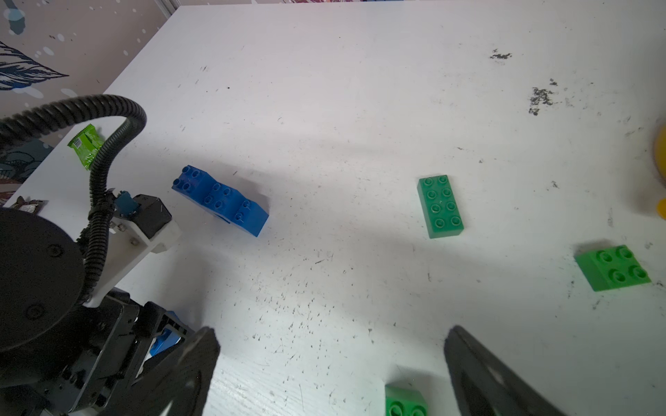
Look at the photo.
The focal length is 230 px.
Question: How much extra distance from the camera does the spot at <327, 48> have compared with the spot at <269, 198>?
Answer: 115 millimetres.

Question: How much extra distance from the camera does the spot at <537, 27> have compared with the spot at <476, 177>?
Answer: 80 millimetres.

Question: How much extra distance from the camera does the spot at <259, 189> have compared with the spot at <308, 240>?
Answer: 46 millimetres.

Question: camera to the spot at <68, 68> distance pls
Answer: 515 millimetres.

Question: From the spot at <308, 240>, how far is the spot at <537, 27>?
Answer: 466 millimetres.

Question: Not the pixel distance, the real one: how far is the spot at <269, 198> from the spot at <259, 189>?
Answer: 23 millimetres.

